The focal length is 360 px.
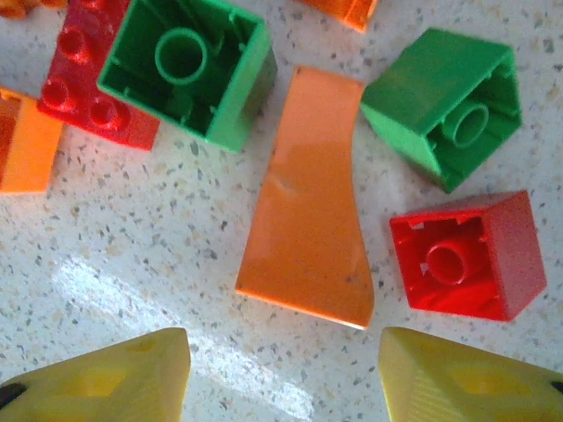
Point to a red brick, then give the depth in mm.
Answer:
(471,258), 104 mm

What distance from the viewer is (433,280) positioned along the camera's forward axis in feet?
0.391

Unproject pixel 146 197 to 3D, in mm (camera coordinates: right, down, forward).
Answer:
(-50, -5, 133)

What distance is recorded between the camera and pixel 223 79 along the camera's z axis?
9.7 cm

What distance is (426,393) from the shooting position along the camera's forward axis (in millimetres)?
67

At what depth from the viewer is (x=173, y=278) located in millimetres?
134

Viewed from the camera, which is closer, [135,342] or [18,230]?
[135,342]

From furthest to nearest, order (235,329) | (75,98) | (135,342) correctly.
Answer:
(235,329) → (75,98) → (135,342)

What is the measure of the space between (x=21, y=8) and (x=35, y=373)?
0.405 feet

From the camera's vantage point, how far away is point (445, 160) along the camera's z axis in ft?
0.376

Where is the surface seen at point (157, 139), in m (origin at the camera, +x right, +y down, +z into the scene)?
(-0.045, -0.026, 0.131)

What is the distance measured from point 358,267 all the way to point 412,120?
0.139ft

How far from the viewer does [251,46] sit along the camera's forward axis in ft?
0.275

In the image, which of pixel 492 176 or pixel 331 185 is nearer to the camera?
pixel 331 185

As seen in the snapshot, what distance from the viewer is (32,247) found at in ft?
0.451

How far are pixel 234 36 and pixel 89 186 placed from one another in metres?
0.081

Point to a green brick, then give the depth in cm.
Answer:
(443, 105), 9.4 cm

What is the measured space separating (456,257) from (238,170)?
0.077 metres

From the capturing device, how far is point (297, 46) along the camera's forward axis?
125mm
